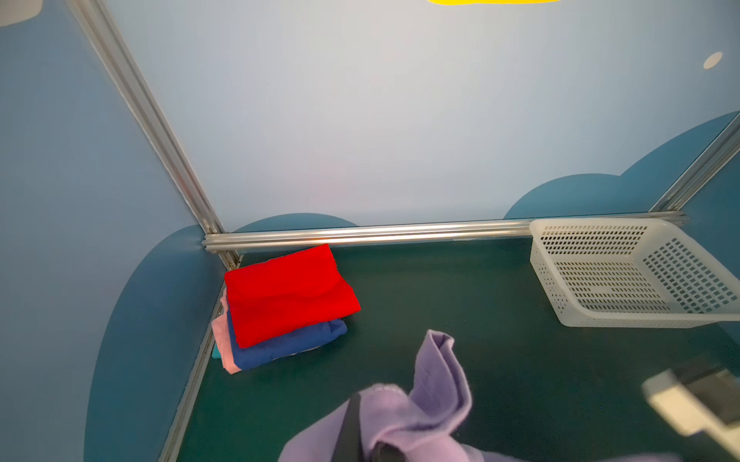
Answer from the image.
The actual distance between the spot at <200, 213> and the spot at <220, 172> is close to 10.6 cm.
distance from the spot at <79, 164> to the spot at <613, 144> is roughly 96.7 cm
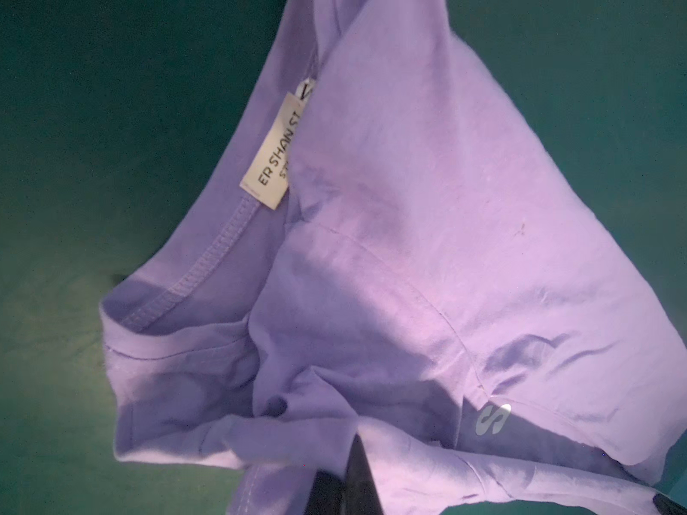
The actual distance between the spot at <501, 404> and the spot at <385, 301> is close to 13.8 cm.
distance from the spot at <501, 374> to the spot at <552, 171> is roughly 11.9 cm
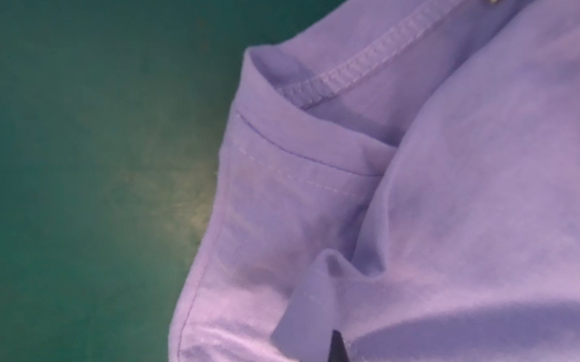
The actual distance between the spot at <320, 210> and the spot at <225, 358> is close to 7.0 cm.
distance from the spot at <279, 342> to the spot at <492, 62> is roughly 11.1 cm
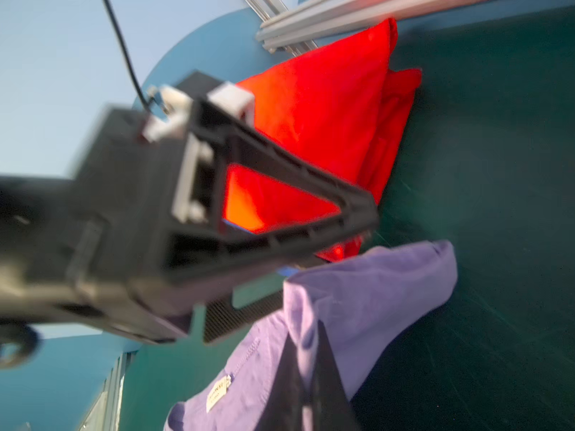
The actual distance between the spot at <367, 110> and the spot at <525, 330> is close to 16.5 cm.
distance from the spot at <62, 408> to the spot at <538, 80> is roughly 89.5 cm
